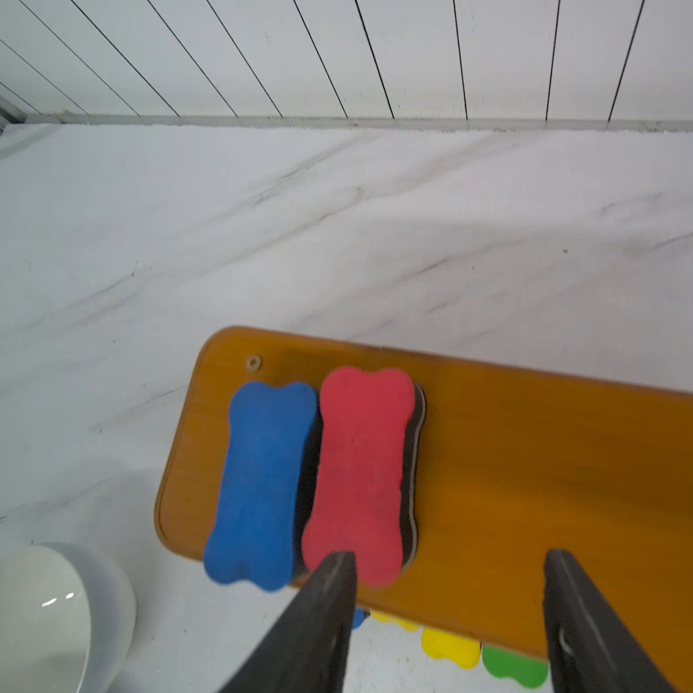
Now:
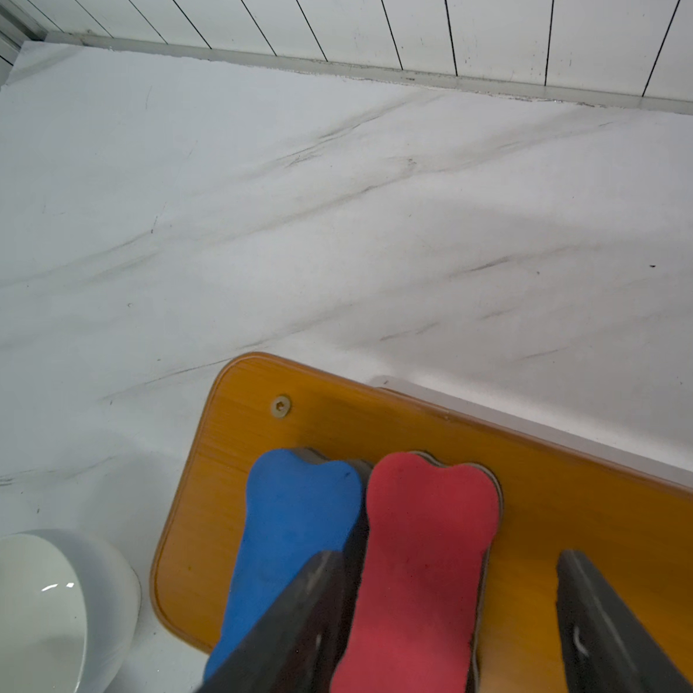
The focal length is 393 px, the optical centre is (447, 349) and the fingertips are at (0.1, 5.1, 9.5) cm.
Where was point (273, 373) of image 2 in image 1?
[246, 340]
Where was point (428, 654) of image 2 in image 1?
[372, 504]
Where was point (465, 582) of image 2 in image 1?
[395, 448]
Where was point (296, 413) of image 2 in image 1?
[266, 366]
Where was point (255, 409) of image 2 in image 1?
[233, 368]
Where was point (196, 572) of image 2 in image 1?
[192, 502]
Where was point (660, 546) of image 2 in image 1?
[548, 413]
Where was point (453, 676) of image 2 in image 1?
[391, 516]
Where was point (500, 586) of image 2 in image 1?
[428, 463]
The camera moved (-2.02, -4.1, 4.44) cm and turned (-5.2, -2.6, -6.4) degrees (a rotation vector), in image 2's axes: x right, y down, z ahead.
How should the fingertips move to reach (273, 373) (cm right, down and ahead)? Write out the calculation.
Match in image 1: (246, 340)
Lens distortion: small
Without the rotation = (246, 340) rotated by (5.2, 2.6, 6.4) degrees = (271, 284)
Disparity in y = 284 − 373 = -89 px
Pixels from centre = 284 − 349 = -65 px
Depth = (focal length × move down − pixels from centre × move ahead) ÷ disparity = (393 × (-4.1) − (-65) × 4.44) ÷ (-89) = (-1611.3 − (-288.6)) ÷ (-89) = -1322.7 ÷ (-89) = 14.9 cm
Right of the camera = (x − centre x) × depth ÷ focal length = (273 − 447) × 14.9 ÷ 393 = -6.6 cm
Down from the camera = (y − centre y) × depth ÷ focal length = (373 − 349) × 14.9 ÷ 393 = 0.9 cm
Offset = (right, down, depth) − fingertips = (-6.6, 0.9, 14.9) − (0.1, 5.1, 9.5) = (-6.7, -4.2, 5.4) cm
Would the fingertips close on that exact spot? no
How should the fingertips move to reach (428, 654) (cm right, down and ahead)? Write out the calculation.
Match in image 1: (372, 504)
Lens distortion: small
Without the rotation = (372, 504) rotated by (5.2, 2.6, 6.4) degrees = (378, 455)
Disparity in y = 455 − 654 = -199 px
Pixels from centre = 455 − 349 = 106 px
Depth = (focal length × move down − pixels from centre × move ahead) ÷ disparity = (393 × (-4.1) − 106 × 4.44) ÷ (-199) = (-1611.3 − 470.64) ÷ (-199) = -2081.94 ÷ (-199) = 10.5 cm
Right of the camera ≈ -0.5 cm
Down from the camera ≈ 7.6 cm
Offset = (right, down, depth) − fingertips = (-0.5, 7.6, 10.5) − (0.1, 5.1, 9.5) = (-0.6, 2.5, 1.0) cm
Would the fingertips close on that exact spot? no
